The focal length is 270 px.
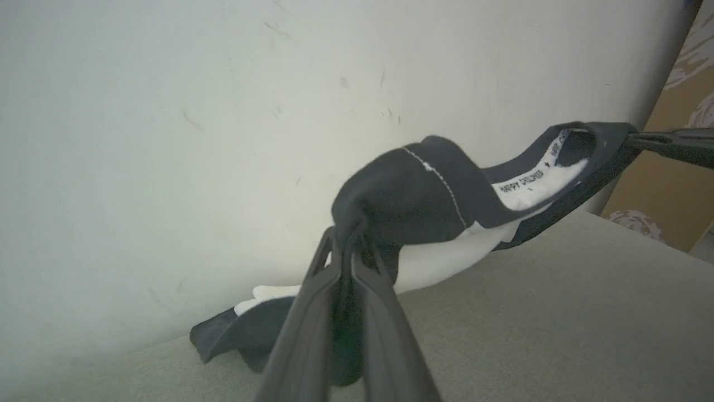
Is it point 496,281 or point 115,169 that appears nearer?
point 115,169

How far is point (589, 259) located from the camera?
1.332ft

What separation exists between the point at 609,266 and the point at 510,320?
0.218m

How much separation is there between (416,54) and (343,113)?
143 mm

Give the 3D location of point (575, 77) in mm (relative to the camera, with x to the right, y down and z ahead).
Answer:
(498, -264, 600)

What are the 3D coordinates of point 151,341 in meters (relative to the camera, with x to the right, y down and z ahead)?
(-0.304, 0.220, 0.395)

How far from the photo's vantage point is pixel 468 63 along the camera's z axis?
1.484 ft

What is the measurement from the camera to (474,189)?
116 millimetres

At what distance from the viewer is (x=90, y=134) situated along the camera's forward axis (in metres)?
0.271

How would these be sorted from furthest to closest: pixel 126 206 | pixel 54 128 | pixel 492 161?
pixel 492 161, pixel 126 206, pixel 54 128

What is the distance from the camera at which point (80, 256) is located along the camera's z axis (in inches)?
12.27

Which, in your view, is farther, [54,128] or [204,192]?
[204,192]

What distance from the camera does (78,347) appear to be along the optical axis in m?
0.351

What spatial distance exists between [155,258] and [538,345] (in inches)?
18.31

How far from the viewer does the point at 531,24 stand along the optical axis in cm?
48.0

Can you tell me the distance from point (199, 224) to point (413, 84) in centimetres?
36.8

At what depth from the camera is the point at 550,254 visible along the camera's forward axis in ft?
1.376
